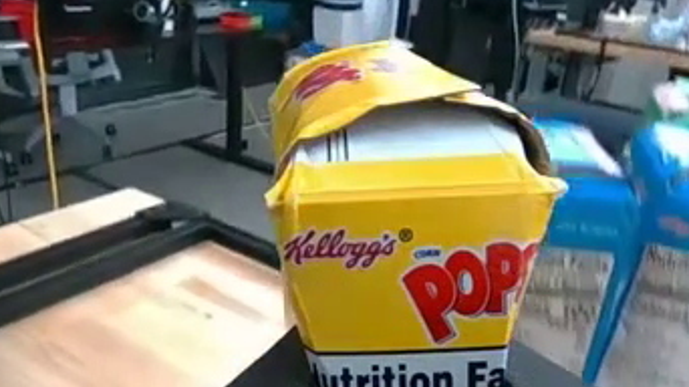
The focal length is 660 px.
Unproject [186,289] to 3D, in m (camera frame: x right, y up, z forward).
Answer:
(-0.157, -0.095, 0.642)

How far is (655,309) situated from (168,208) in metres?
0.647

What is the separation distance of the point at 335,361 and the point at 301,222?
18 mm

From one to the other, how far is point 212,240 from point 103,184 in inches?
101.16

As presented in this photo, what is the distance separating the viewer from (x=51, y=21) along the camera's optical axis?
2132 millimetres

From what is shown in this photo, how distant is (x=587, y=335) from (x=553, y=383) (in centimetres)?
14.5

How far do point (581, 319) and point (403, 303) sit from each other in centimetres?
15.5

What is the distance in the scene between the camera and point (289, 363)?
0.084 metres

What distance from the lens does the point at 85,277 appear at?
628mm

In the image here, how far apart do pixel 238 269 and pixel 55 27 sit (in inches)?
70.45

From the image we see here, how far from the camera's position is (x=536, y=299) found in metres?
0.209

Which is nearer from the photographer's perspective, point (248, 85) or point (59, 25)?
point (59, 25)

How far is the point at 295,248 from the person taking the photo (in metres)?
0.073

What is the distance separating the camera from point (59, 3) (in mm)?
2125

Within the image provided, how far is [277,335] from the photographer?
0.580 meters

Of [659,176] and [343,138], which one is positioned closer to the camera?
[343,138]

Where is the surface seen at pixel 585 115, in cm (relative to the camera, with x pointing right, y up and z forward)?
(107.1, 34.2, 295.8)

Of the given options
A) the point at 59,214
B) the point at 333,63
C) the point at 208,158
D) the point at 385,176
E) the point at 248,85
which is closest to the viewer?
the point at 385,176

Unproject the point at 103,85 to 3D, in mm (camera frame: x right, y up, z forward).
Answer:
(-1392, 617, 3796)

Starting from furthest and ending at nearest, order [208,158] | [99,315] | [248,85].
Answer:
[248,85] > [208,158] > [99,315]

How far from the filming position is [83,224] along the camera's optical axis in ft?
2.503

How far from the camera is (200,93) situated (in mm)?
4770
